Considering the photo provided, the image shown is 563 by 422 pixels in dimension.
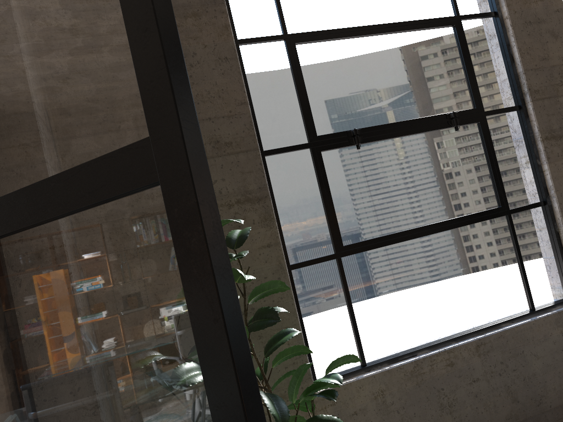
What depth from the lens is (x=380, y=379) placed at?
257 centimetres

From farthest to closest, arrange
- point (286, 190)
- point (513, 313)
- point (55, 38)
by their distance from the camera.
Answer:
1. point (513, 313)
2. point (286, 190)
3. point (55, 38)

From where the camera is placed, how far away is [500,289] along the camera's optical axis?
292cm

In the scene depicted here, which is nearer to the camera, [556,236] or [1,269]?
[1,269]

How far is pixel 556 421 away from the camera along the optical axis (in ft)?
9.30

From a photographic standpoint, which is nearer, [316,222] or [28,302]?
[28,302]

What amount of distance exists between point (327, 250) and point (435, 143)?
945mm

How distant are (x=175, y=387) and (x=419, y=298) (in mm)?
2420

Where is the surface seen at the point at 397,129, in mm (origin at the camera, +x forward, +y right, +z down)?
(2839, 677, -475)

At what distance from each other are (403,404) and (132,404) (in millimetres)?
2324

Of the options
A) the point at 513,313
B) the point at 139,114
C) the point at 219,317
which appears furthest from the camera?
the point at 513,313

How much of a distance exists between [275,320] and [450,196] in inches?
65.8

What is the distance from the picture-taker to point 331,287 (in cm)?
264

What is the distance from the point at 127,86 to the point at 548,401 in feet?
10.3

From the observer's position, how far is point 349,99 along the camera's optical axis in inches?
110

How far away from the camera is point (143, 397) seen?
0.57m

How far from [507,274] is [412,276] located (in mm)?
646

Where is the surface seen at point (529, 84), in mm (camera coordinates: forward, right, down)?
(3053, 1554, -790)

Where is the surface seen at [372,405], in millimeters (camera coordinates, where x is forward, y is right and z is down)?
(2547, 475, 1015)

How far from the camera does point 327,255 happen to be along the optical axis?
8.66 ft

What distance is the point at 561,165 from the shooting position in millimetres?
3048

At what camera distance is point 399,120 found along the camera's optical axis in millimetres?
2861

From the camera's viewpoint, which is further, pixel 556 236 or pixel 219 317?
pixel 556 236
